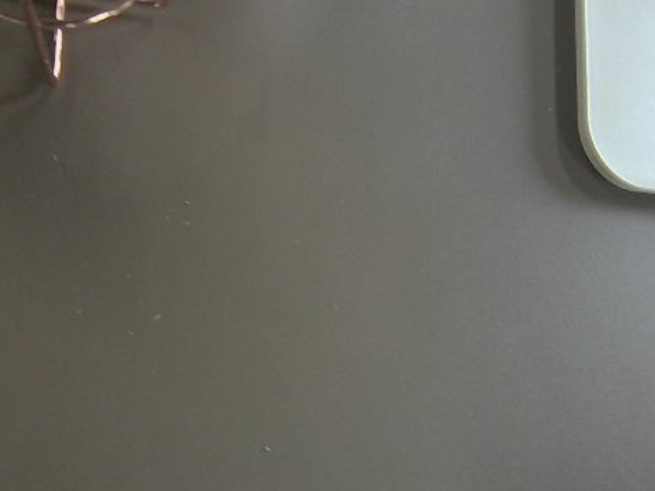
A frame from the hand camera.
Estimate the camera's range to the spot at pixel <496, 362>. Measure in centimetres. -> 32.4cm.
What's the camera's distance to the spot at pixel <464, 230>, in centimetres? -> 32.9cm.
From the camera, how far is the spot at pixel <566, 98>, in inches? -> 14.1in.
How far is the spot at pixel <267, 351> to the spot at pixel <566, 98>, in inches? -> 8.5in.
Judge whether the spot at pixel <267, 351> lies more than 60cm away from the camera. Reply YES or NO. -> NO.
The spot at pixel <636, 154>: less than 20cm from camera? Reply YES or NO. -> NO.
